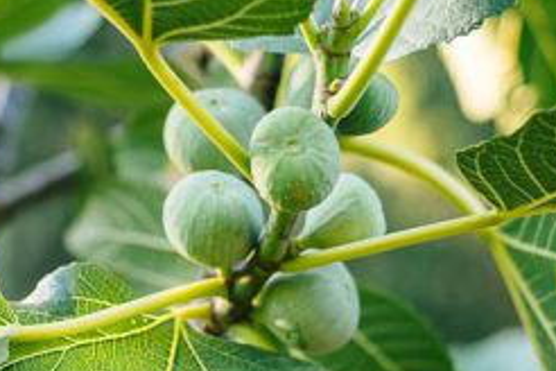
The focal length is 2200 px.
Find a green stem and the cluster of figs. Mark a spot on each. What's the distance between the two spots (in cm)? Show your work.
Green stem: pixel (118, 313), depth ≈ 54.7 cm
Cluster of figs: pixel (274, 195), depth ≈ 53.1 cm
Offset in the image plane ≈ 4.8 cm
Depth offset = 54.7 − 53.1 = 1.6 cm
Straight-line distance = √(offset in the image plane² + depth offset²) = √(4.8² + 1.6²) = 5.1 cm
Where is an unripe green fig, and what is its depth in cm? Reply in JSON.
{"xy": [294, 159], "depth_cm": 52.4}
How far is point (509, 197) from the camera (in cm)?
54.3
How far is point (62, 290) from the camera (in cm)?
55.3
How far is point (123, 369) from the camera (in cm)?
55.4
